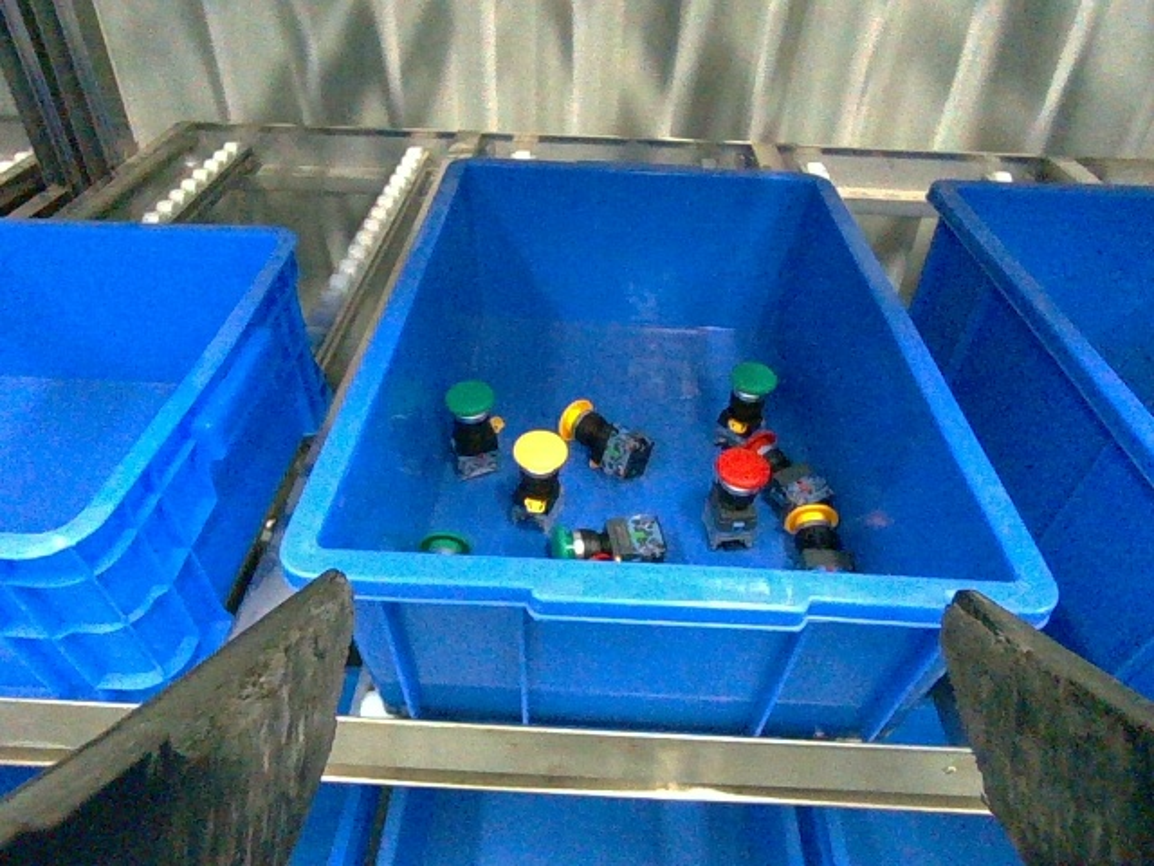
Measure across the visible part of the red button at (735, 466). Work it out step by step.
Actual size ≈ 4.0 cm
Opposite edges: (716, 460), (769, 478)
Apparent size = √((769 − 716)² + (478 − 460)²) = 56 px
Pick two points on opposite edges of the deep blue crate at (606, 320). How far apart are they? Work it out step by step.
Actual size ≈ 35.1 cm
Opposite edges: (331, 432), (986, 464)
Apparent size = √((986 − 331)² + (464 − 432)²) = 656 px
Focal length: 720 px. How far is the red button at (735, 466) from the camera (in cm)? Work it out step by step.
Distance from the camera = focal length × actual size ÷ apparent size = 720 × 4.0 ÷ 56 = 51.4 cm
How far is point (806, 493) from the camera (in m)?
0.550
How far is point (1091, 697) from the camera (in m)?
0.076
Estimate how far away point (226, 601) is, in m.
0.467
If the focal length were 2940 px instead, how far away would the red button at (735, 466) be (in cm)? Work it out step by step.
Distance from the camera = focal length × actual size ÷ apparent size = 2940 × 4.0 ÷ 56 = 210.0 cm
